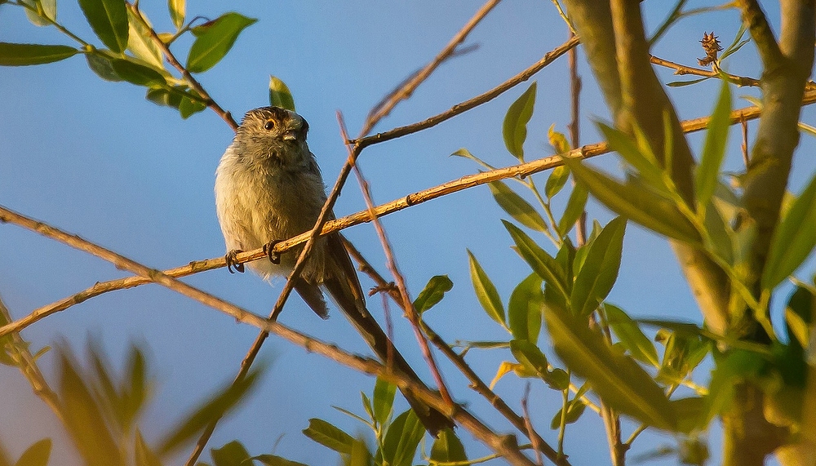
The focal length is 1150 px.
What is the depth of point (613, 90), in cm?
37.3
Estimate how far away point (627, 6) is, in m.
0.374
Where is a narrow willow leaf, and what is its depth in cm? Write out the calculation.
Position in the image: (636, 203)
Opposite edges: (565, 161), (698, 239)
Apparent span = √((698 - 565)² + (239 - 161)²) = 154 px
Real span ≈ 4.5 cm
Distance from the camera = focal length × real span / apparent span = 1150 × 4.5 / 154 = 33.6 cm
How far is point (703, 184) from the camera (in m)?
0.329
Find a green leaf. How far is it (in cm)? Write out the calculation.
Position in the image: (608, 369)
Opposite edges: (544, 312), (673, 428)
Apparent span = √((673 - 544)² + (428 - 312)²) = 173 px
Real span ≈ 4.7 cm
Distance from the camera = focal length × real span / apparent span = 1150 × 4.7 / 173 = 31.2 cm
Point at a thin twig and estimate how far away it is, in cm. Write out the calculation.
Position in the image: (396, 273)
Opposite edges: (337, 114), (452, 403)
Apparent span = √((452 - 337)² + (403 - 114)²) = 311 px
Real span ≈ 11.9 cm
Distance from the camera = focal length × real span / apparent span = 1150 × 11.9 / 311 = 44.0 cm
